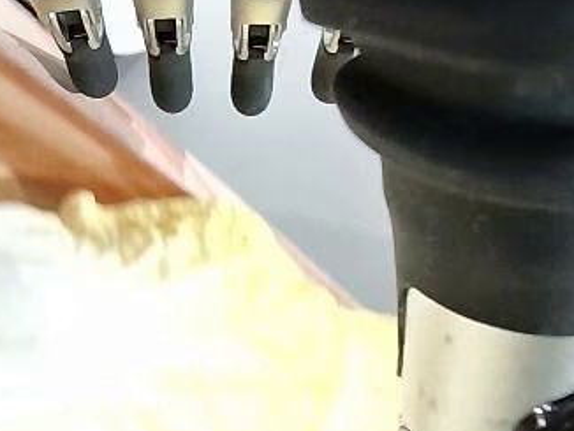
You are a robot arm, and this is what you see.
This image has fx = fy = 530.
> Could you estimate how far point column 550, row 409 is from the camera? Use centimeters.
Looks like 9.1 centimeters.
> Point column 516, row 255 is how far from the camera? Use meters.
Roughly 0.074 meters from the viewpoint.
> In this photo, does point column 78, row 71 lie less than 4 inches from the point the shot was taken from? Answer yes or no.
no
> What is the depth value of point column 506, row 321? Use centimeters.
Around 8.1 centimeters.
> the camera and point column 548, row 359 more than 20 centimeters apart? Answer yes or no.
no
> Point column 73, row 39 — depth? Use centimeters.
About 14.4 centimeters from the camera.
